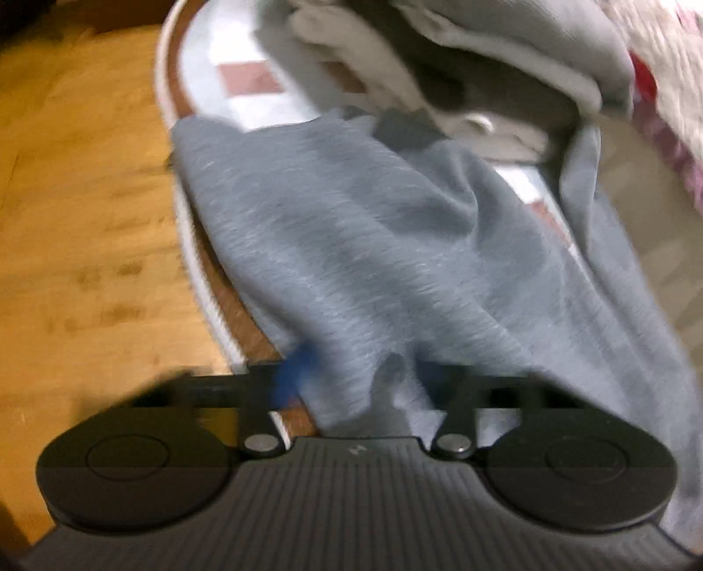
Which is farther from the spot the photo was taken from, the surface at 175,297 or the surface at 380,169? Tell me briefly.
That would be the surface at 380,169.
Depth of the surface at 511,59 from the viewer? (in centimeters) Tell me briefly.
I'd estimate 18.8 cm.
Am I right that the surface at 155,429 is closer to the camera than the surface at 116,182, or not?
Yes
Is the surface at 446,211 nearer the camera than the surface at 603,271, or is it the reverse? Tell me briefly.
That would be the surface at 446,211.
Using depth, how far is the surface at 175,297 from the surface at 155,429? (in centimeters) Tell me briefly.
Just about 12.3 cm.
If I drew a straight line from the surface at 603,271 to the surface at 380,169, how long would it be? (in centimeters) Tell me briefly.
Close to 32.7 cm.
